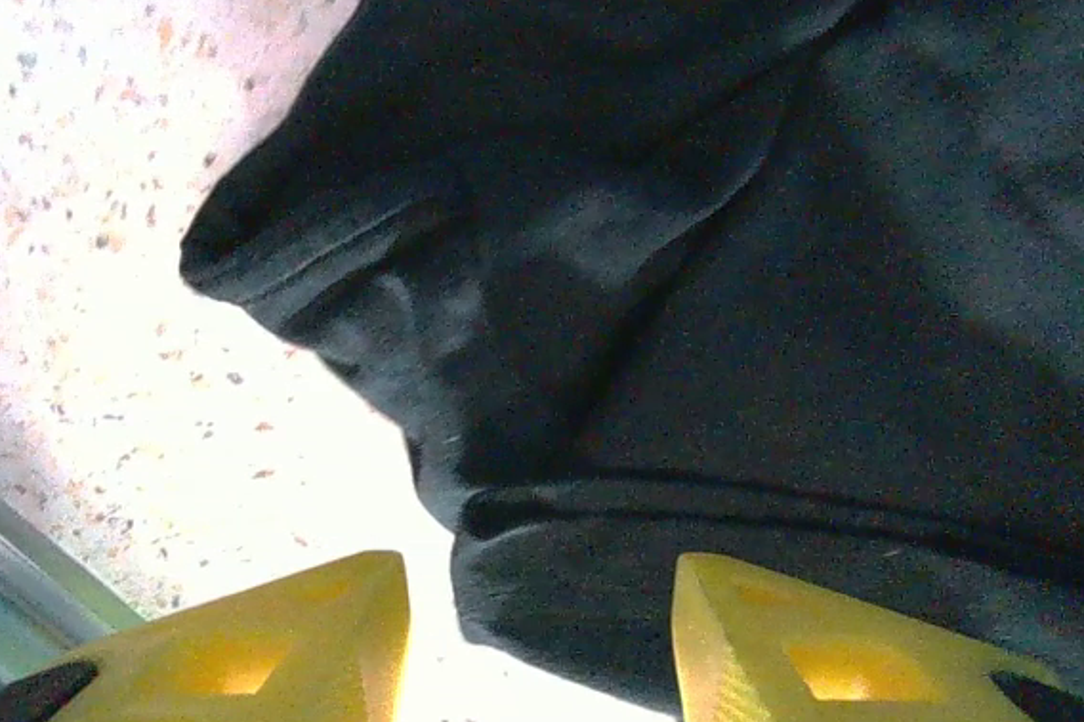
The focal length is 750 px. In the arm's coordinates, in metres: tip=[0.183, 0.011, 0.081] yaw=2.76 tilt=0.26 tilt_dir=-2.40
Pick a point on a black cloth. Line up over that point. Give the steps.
Black cloth: pixel (703, 193)
Spot straight below the gripper: (507, 409)
Offset right in the picture ≈ 0.040 m
Offset up in the picture ≈ 0.044 m
Picture right, in the arm's axes = (cos(yaw), sin(yaw)) = (cos(2.76), sin(2.76)) = (-0.928, 0.372)
Picture up, in the arm's axes = (-sin(yaw), cos(yaw)) = (-0.372, -0.928)
Move = offset right × picture right + offset up × picture up = 0.040 × (-0.928, 0.372) + 0.044 × (-0.372, -0.928) = (-0.053, -0.026) m
Target = tip + move = (0.183, 0.011) + (-0.053, -0.026) = (0.130, -0.015) m
Distance to move = √((-0.053)² + (-0.026)²) = 0.059 m
Lined up before the move (within 0.02 m)? 0.059 ≥ 0.02, so no
